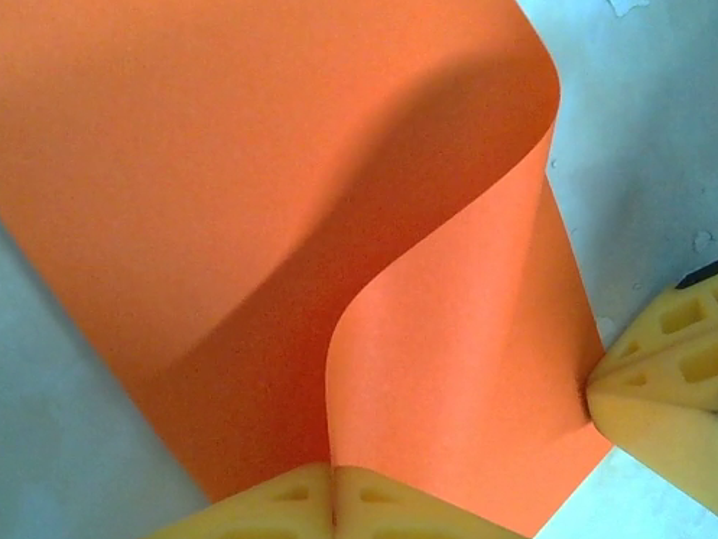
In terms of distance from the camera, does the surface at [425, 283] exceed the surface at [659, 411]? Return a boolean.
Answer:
False
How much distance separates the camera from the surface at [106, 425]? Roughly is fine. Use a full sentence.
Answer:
In camera coordinates, the surface at [106, 425] has a depth of 8 centimeters.
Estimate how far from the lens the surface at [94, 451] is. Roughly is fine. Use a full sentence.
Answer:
The surface at [94, 451] appears at a camera distance of 8 centimeters.
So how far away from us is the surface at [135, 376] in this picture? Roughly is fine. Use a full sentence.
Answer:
In this image, the depth of the surface at [135, 376] is roughly 9 centimeters.
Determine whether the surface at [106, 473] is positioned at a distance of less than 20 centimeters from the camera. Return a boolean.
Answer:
True
